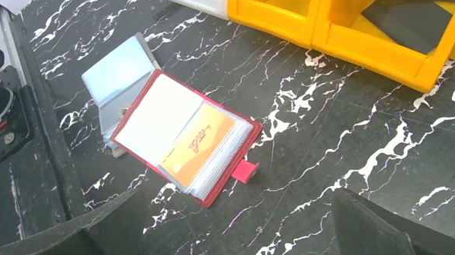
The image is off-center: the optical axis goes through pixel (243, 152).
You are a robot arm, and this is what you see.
> What translation vector, in m, points from the camera to the gold VIP card? Axes: x right, y down, z forward.
(-0.036, -0.028, 0.359)
